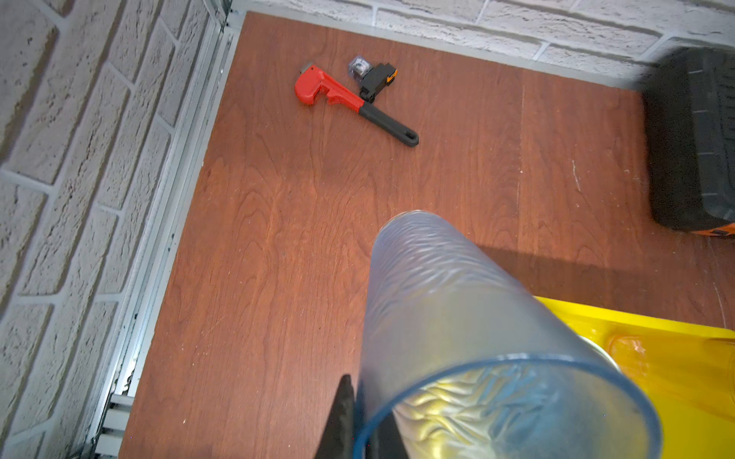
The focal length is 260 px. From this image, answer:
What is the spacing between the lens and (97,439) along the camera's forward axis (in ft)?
1.172

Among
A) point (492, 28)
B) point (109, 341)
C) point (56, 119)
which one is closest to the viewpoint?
point (56, 119)

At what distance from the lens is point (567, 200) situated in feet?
1.430

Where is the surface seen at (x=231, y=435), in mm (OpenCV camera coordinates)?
(-175, 247, 346)

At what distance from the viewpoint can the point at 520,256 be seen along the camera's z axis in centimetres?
41.3

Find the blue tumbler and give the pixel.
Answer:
[458,318]

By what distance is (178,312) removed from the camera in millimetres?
371

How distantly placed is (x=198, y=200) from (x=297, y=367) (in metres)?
0.281

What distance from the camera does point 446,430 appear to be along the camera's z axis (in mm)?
110

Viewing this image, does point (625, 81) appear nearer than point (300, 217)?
No

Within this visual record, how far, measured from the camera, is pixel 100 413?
366mm

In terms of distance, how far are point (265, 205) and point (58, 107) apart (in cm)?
23.4

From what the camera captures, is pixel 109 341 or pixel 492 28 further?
pixel 492 28

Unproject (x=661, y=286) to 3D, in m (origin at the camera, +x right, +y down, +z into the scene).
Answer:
(0.487, 0.071, 0.417)

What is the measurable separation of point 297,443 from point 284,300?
0.179 metres

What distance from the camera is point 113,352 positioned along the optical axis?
15.06 inches

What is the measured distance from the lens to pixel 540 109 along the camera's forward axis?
46.5 centimetres

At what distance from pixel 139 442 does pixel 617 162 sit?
84.3cm
